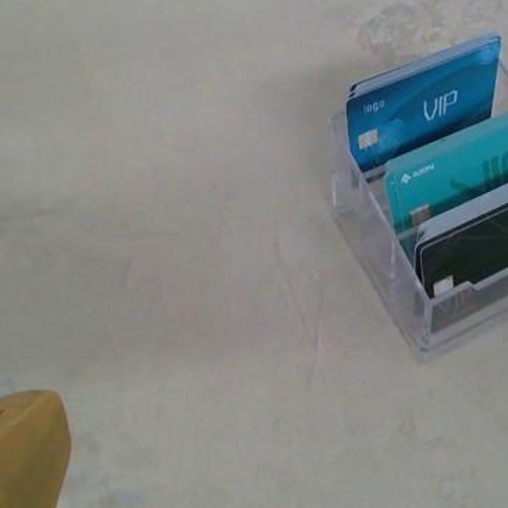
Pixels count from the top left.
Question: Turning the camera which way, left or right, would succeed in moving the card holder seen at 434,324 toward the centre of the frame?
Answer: right

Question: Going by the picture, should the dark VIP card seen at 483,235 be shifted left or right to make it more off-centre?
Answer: right

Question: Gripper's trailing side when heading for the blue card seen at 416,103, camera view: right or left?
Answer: left

